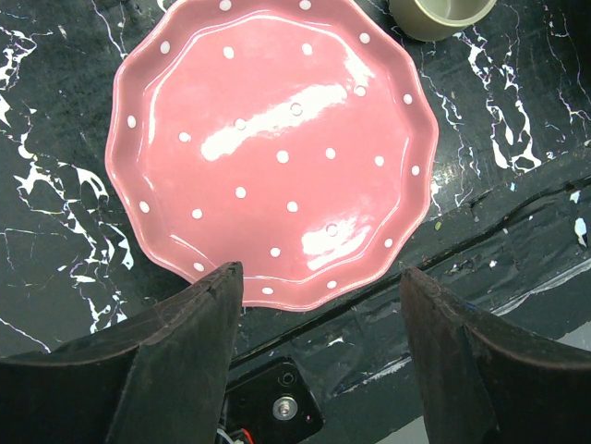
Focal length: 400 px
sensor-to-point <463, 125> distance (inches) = 12.3
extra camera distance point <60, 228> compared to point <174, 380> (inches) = 8.1
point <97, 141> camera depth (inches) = 11.3
